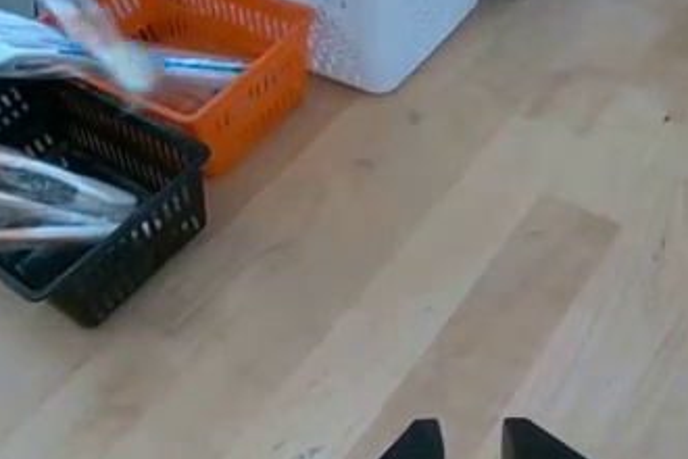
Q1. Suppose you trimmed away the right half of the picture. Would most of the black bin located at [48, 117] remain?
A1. Yes

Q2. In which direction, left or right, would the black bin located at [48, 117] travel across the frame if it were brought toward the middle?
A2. Right

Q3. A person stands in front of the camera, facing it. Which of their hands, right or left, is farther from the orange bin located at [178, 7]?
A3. Left

